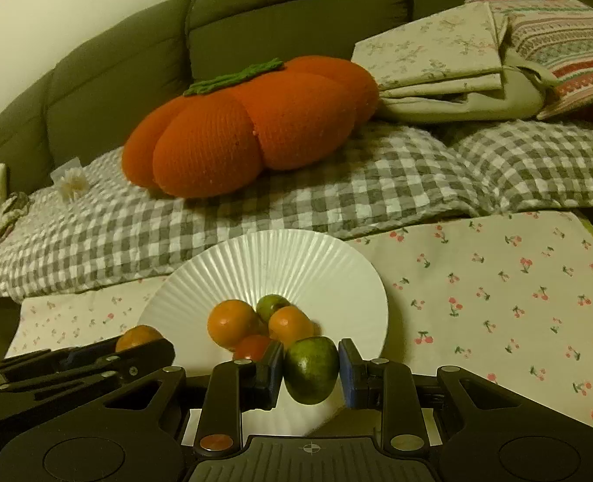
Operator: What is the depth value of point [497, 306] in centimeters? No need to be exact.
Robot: Roughly 23 cm
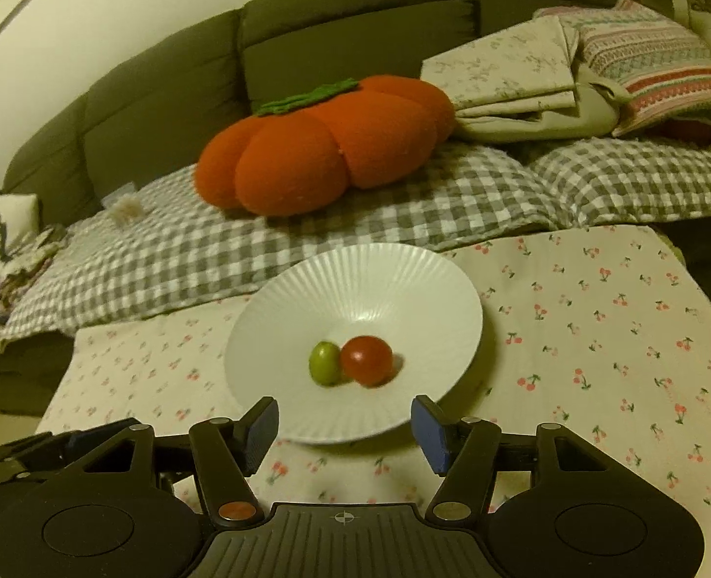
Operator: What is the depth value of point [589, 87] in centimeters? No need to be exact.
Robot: Roughly 40 cm
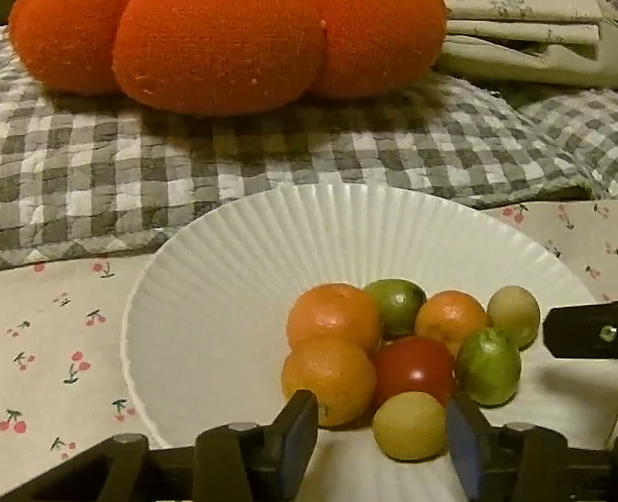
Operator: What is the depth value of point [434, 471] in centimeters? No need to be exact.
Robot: Roughly 18 cm
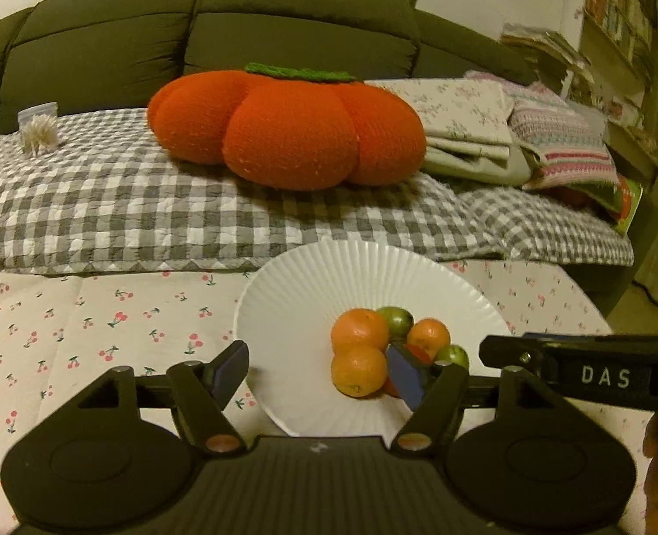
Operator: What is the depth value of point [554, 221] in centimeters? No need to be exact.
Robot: Roughly 47 cm
